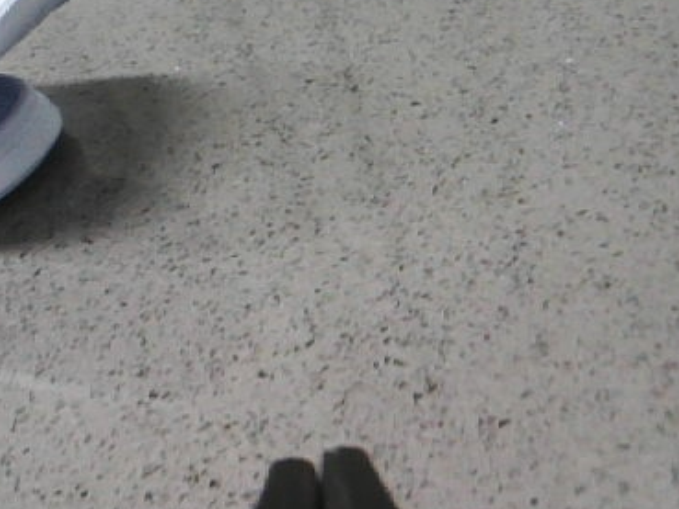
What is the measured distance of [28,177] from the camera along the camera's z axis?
34.6cm

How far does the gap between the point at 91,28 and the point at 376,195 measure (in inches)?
8.22

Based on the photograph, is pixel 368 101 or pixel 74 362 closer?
pixel 74 362

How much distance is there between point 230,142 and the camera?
0.325 m

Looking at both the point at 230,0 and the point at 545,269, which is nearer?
the point at 545,269

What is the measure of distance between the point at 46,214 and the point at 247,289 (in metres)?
0.100

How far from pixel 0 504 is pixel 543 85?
207 millimetres

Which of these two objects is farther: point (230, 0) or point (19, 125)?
point (230, 0)

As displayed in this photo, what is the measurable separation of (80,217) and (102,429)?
99 millimetres

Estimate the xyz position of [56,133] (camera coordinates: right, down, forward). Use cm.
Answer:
(-10.7, -4.6, 34.0)

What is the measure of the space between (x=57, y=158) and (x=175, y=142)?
0.051 m

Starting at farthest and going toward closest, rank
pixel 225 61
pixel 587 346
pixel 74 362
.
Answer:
pixel 225 61
pixel 74 362
pixel 587 346

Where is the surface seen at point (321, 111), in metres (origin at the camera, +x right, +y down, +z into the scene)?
(-0.007, -0.051, 0.323)

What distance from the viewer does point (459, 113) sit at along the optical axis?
0.984 feet

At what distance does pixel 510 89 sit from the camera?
0.990 ft

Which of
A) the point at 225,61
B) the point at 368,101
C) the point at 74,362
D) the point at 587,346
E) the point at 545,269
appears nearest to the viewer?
the point at 587,346

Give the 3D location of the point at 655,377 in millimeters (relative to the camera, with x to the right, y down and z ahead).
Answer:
(73, 28, 209)

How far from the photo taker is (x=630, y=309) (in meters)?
0.225

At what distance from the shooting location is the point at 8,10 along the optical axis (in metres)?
0.274

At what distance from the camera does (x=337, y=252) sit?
0.882 feet

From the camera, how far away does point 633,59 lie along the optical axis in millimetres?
294

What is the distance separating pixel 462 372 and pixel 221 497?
67 millimetres

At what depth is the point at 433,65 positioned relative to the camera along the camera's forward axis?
1.063 ft
